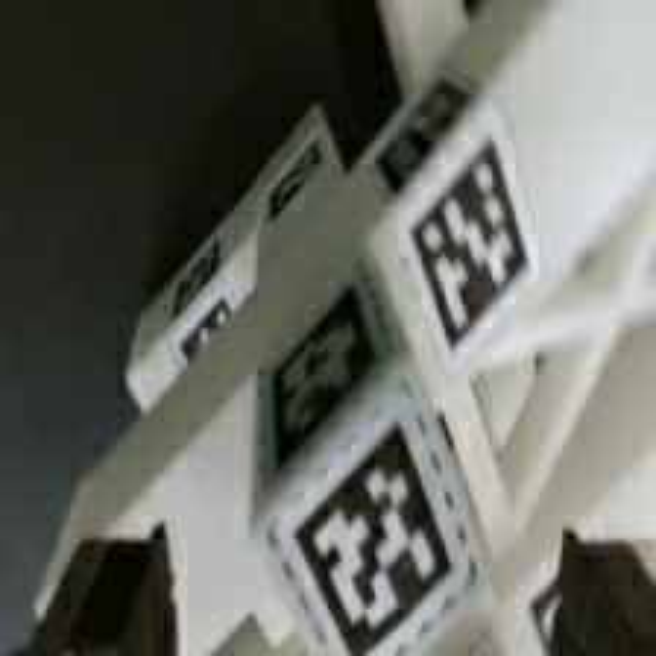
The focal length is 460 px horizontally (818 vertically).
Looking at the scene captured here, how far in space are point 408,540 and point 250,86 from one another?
0.133 metres

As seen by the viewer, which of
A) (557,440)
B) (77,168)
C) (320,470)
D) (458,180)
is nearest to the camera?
(320,470)

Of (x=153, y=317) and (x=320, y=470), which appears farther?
(x=153, y=317)

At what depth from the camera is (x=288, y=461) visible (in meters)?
0.080

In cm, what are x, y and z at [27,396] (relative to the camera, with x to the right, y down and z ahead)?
(-13.0, 1.8, 19.8)

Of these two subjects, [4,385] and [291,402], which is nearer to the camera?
[291,402]

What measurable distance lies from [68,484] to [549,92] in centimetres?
21.0

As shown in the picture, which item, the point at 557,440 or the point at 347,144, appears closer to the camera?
the point at 557,440

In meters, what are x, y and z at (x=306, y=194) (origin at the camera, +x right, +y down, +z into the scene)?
(-0.008, -0.023, 0.146)

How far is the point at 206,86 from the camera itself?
180 mm

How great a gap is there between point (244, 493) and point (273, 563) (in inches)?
1.34

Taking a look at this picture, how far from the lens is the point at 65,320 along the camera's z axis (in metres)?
0.193

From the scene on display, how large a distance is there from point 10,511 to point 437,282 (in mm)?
205

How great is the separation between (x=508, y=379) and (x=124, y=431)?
0.168 metres

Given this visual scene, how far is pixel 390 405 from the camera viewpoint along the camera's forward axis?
0.244 feet

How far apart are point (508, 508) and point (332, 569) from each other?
0.242 ft

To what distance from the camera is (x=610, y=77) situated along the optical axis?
101 mm

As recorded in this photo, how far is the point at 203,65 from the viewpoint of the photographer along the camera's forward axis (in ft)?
0.584

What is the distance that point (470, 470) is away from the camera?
0.128m

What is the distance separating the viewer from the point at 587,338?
128 mm

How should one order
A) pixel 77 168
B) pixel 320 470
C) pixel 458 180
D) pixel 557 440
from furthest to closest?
pixel 77 168 > pixel 557 440 > pixel 458 180 > pixel 320 470

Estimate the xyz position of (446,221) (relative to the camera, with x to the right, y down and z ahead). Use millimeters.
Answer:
(25, -13, 103)

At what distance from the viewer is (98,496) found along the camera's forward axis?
12.2 cm
